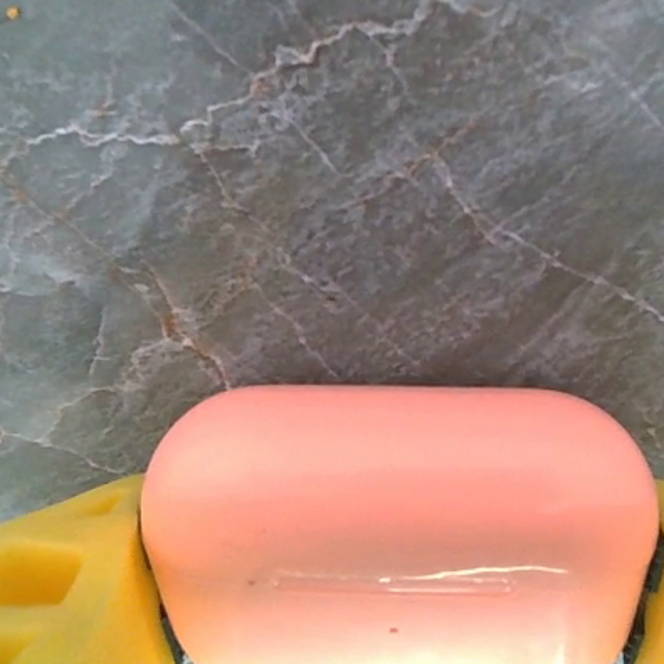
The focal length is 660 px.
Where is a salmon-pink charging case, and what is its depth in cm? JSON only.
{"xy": [333, 528], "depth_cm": 6.8}
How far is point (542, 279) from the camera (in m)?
0.077
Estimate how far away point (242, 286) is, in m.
0.078
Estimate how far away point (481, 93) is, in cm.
6.7
